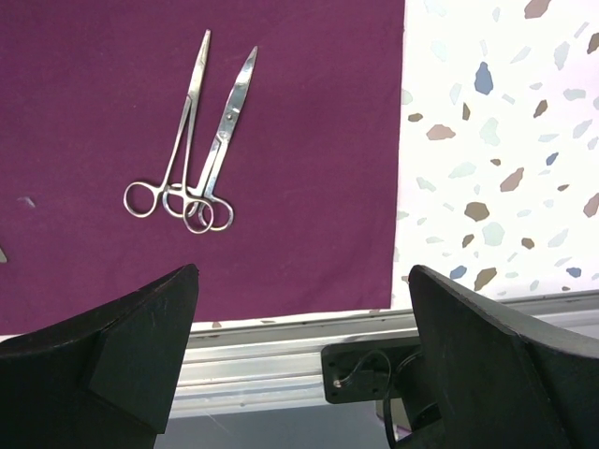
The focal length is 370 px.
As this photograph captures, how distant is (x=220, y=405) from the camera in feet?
1.239

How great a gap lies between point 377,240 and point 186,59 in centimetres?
19.3

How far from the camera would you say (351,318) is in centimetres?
33.9

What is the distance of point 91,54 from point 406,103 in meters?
0.212

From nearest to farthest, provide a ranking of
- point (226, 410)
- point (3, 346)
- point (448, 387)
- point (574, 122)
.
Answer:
point (3, 346) → point (448, 387) → point (574, 122) → point (226, 410)

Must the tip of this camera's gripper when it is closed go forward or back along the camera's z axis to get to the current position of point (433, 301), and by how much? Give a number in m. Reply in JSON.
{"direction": "back", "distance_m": 0.027}

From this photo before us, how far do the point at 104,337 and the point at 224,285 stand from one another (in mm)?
237

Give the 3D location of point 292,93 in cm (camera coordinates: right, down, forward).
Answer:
(-1.0, -9.3, 25.0)

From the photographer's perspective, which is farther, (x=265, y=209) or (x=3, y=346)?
(x=265, y=209)

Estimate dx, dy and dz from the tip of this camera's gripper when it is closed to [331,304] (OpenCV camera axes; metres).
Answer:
(0.023, 0.048, 0.178)

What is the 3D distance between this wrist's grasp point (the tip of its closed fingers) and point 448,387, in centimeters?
6.6

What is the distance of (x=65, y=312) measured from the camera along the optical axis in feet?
1.059

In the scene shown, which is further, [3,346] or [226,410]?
[226,410]

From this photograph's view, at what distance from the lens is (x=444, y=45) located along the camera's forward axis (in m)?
0.241

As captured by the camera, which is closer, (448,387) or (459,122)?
(448,387)

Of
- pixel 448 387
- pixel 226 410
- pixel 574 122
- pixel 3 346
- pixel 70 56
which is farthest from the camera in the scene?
pixel 226 410

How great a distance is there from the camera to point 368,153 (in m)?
0.271

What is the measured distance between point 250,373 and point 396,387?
140mm

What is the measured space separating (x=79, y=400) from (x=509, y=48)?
11.54 inches

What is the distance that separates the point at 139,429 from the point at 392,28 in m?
0.250

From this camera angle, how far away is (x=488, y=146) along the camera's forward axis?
0.272 meters

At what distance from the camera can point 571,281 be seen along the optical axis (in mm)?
328

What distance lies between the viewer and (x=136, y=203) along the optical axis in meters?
0.279

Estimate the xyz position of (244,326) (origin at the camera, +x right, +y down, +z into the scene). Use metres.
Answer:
(-0.057, 0.089, 0.339)

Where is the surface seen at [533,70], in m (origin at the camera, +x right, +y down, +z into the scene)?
(0.155, -0.110, 0.250)

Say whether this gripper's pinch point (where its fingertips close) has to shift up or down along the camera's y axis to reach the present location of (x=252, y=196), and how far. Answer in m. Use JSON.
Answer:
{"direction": "up", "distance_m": 0.043}

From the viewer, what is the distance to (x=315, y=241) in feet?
0.983
